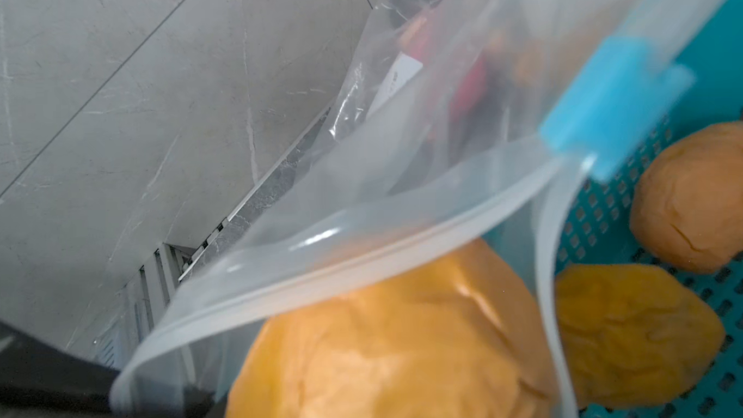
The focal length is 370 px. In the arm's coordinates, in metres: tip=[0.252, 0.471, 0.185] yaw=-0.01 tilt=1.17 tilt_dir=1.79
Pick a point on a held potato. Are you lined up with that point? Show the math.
Held potato: at (388, 399)
Spot straight below the gripper: (384, 397)
Error right in the picture ≈ 0.019 m
Error up in the picture ≈ -0.007 m
Picture right, in the arm's axes = (cos(yaw), sin(yaw)) = (cos(-0.01), sin(-0.01)) = (1.000, -0.010)
Picture up, in the arm's axes = (-sin(yaw), cos(yaw)) = (0.010, 1.000)
Move = error right × picture right + error up × picture up = 0.019 × (1.000, -0.010) + (-0.007) × (0.010, 1.000) = (0.019, -0.007) m
Goal = tip + move = (0.252, 0.471) + (0.019, -0.007) = (0.271, 0.464) m
Length of the move = √(0.019² + (-0.007)²) = 0.02025 m
Lined up (within 0.02 m)? 0.02025 ≥ 0.02, so no
